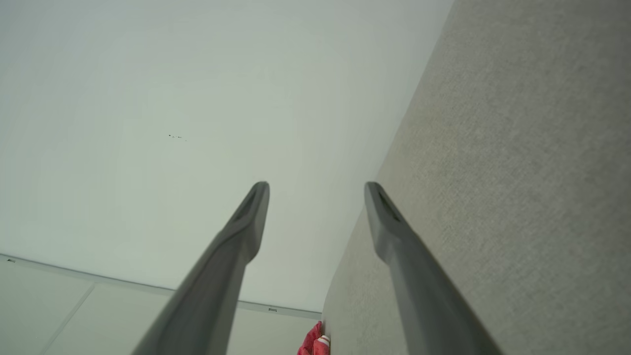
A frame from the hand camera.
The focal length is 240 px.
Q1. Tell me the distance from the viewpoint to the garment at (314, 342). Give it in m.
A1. 0.546 m

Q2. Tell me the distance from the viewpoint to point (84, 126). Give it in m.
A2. 0.647 m

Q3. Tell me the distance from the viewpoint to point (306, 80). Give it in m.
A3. 0.554 m

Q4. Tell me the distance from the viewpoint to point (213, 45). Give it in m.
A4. 0.526 m

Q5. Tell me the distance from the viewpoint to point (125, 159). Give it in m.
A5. 0.699 m

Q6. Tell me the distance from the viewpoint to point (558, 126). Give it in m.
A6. 0.140 m

